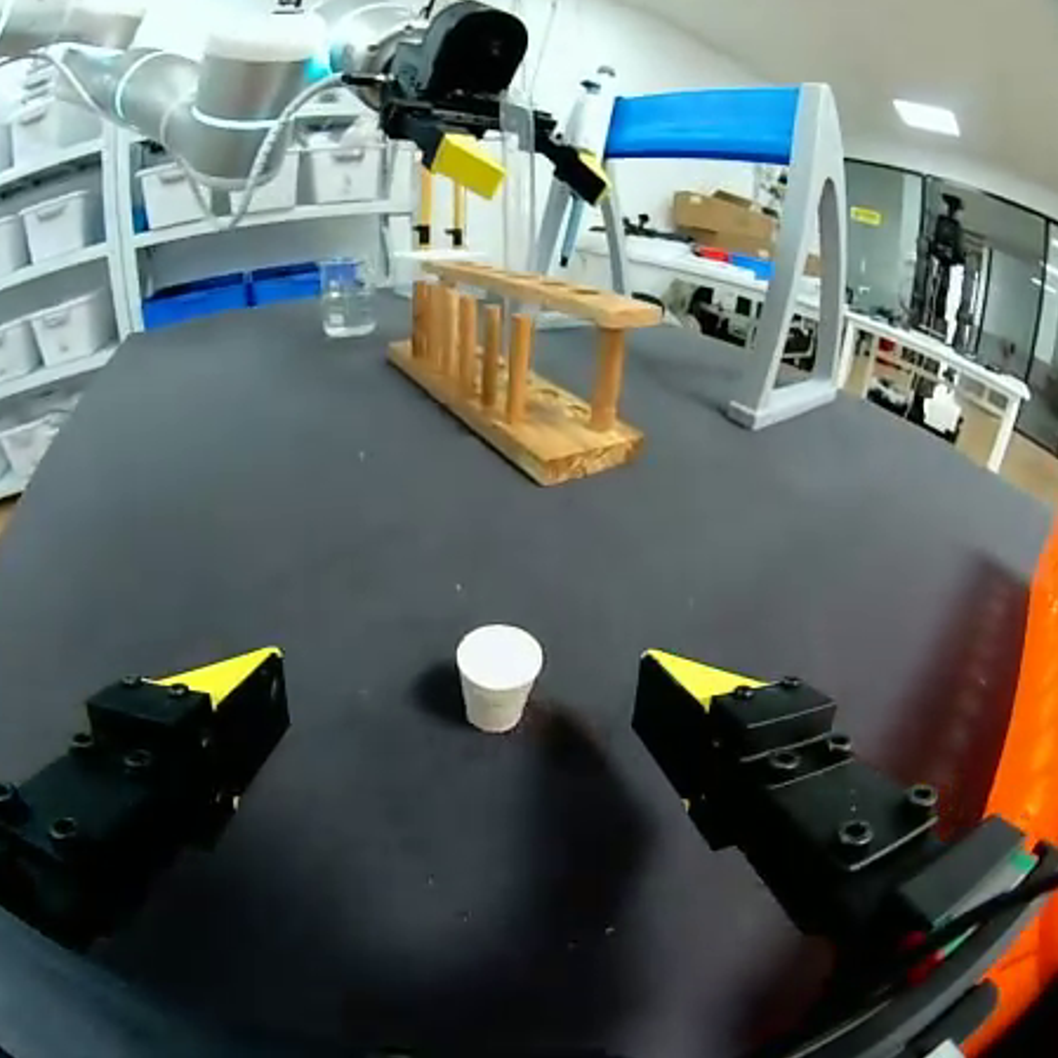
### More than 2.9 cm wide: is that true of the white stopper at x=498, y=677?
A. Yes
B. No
B

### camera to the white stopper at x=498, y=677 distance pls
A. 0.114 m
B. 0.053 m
A

